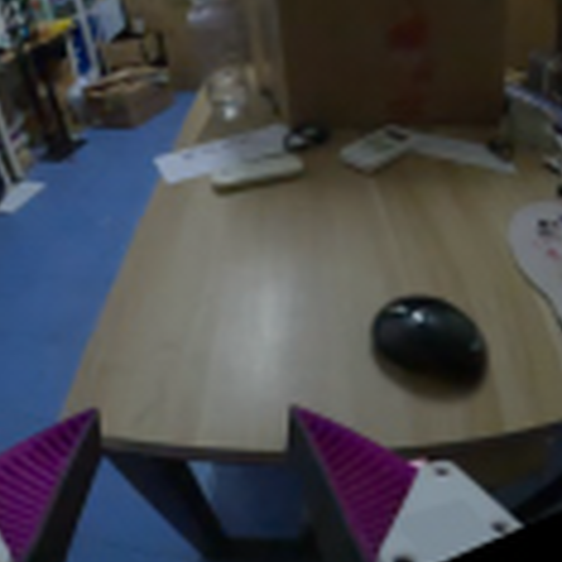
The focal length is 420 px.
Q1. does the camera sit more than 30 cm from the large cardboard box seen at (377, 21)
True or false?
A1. true

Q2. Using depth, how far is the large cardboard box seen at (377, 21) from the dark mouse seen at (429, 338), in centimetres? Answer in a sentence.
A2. I'd say 47.6 cm.

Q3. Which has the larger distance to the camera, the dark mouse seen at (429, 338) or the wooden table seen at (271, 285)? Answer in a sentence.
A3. It would be the wooden table.

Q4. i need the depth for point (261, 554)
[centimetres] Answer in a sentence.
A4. The depth is 77.9 cm.

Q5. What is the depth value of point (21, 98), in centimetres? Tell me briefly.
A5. Somewhere near 236.5 cm.

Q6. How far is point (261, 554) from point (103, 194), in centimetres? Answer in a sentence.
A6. It comes to 177.7 cm.

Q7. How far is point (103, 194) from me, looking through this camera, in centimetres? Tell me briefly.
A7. Approximately 193.3 cm.

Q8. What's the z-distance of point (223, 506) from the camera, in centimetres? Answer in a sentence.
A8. The depth is 86.6 cm.

